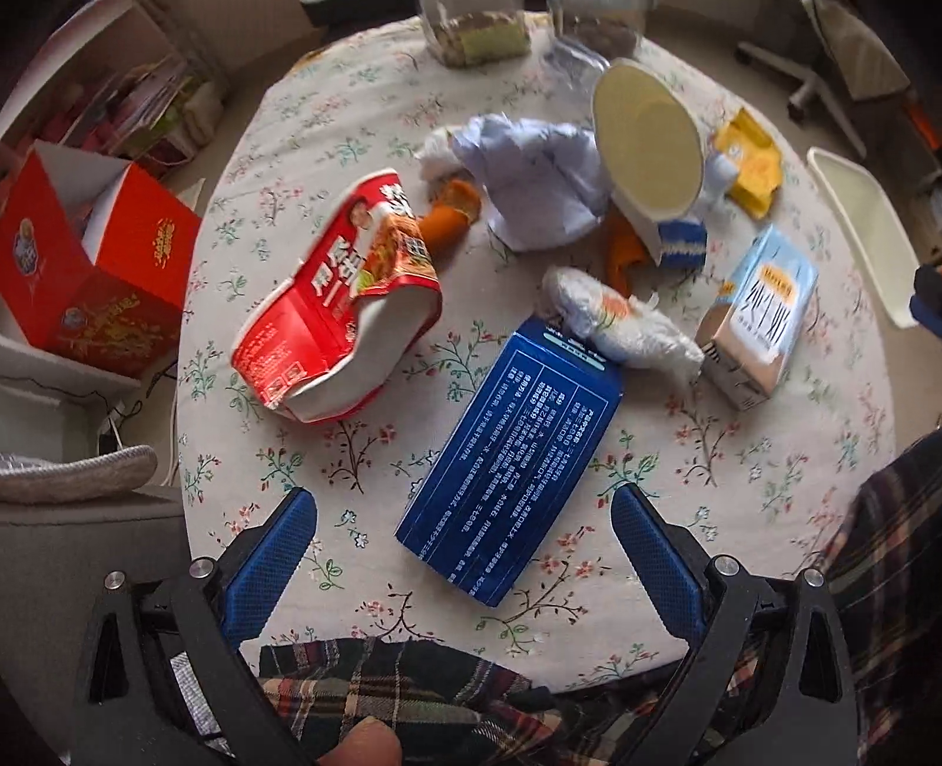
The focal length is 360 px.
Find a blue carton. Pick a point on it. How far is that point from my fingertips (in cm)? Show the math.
Where the fingertips would meet: at (463, 485), depth ≈ 13.1 cm
Blue carton: at (510, 465), depth ≈ 14.7 cm
Forward = object depth - fingertip depth = 14.7 - 13.1 = 1.6 cm
Right of the fingertips ≈ 1.9 cm
Down from the fingertips ≈ -0.4 cm
Distance = √(forward² + right² + down²) = √(1.6² + 1.9² + (-0.4)²) = 2.5 cm
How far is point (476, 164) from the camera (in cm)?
17.3
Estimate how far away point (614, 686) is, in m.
0.151
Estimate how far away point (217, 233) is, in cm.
25.4
